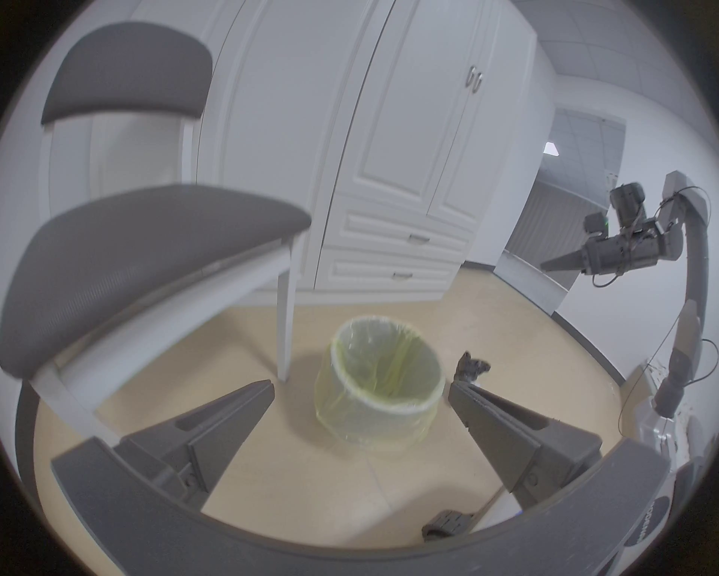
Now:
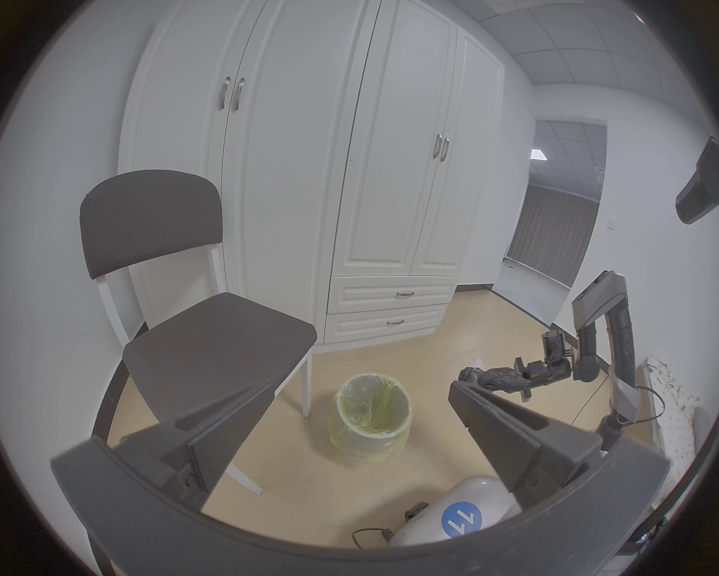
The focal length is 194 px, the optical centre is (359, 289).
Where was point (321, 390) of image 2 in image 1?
[305, 348]
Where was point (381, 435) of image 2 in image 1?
[403, 409]
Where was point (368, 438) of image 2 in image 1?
[381, 412]
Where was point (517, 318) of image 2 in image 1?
[519, 302]
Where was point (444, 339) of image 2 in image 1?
[451, 307]
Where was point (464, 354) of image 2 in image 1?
[473, 326]
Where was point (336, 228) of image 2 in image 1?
[349, 129]
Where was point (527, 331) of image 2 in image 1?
[530, 315]
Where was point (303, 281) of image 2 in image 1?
[296, 192]
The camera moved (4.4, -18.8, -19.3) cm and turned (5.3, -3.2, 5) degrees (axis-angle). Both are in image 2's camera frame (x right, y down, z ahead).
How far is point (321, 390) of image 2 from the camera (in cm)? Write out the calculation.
Same point in image 1: (305, 348)
Lens distortion: too large to triangulate
Depth by eye ≈ 78.1 cm
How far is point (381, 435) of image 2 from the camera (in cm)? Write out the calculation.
Same point in image 1: (403, 409)
Lens distortion: too large to triangulate
Depth by eye ≈ 43.0 cm
